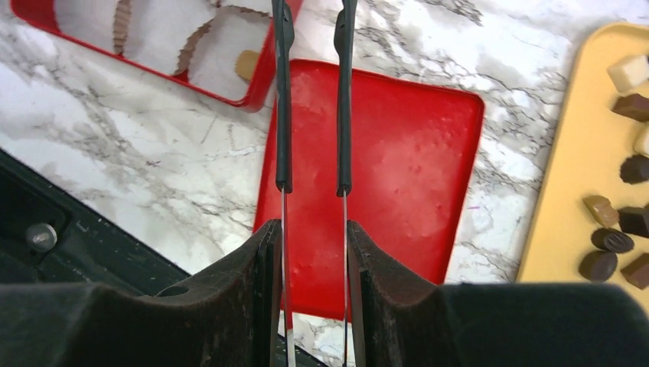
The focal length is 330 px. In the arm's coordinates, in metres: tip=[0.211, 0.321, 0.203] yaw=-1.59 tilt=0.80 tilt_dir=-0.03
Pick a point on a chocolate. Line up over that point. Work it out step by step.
Chocolate: pixel (598, 265)
Spot straight below the gripper: (321, 190)
Error right in the image ≈ 0.277 m
Error up in the image ≈ -0.078 m
Image right, in the arm's axes = (cos(yaw), sin(yaw)) = (cos(-1.59), sin(-1.59)) = (-0.019, -1.000)
Image up, in the arm's axes = (-sin(yaw), cos(yaw)) = (1.000, -0.019)
Move = error right × image right + error up × image up = 0.277 × (-0.019, -1.000) + (-0.078) × (1.000, -0.019) = (-0.083, -0.276) m
Target = tip + move = (0.211, 0.321) + (-0.083, -0.276) = (0.128, 0.045) m
Length of the move = √((-0.083)² + (-0.276)²) = 0.288 m
Lined up to begin with (within 0.02 m)? 0.288 ≥ 0.02, so no
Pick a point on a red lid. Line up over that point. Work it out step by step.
Red lid: pixel (415, 120)
Spot straight below the gripper: (321, 190)
Error right in the image ≈ 0.095 m
Error up in the image ≈ 0.069 m
Image right, in the arm's axes = (cos(yaw), sin(yaw)) = (cos(-1.59), sin(-1.59)) = (-0.019, -1.000)
Image up, in the arm's axes = (-sin(yaw), cos(yaw)) = (1.000, -0.019)
Move = error right × image right + error up × image up = 0.095 × (-0.019, -1.000) + 0.069 × (1.000, -0.019) = (0.067, -0.096) m
Target = tip + move = (0.211, 0.321) + (0.067, -0.096) = (0.278, 0.225) m
Length of the move = √(0.067² + (-0.096)²) = 0.117 m
Lined up to begin with (within 0.02 m)? 0.117 ≥ 0.02, so no
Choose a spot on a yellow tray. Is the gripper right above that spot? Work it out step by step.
Yellow tray: pixel (595, 133)
Spot straight below the gripper: (321, 190)
Error right in the image ≈ 0.277 m
Error up in the image ≈ 0.054 m
Image right, in the arm's axes = (cos(yaw), sin(yaw)) = (cos(-1.59), sin(-1.59)) = (-0.019, -1.000)
Image up, in the arm's axes = (-sin(yaw), cos(yaw)) = (1.000, -0.019)
Move = error right × image right + error up × image up = 0.277 × (-0.019, -1.000) + 0.054 × (1.000, -0.019) = (0.049, -0.278) m
Target = tip + move = (0.211, 0.321) + (0.049, -0.278) = (0.260, 0.043) m
Length of the move = √(0.049² + (-0.278)²) = 0.282 m
Lined up (within 0.02 m)? 0.282 ≥ 0.02, so no
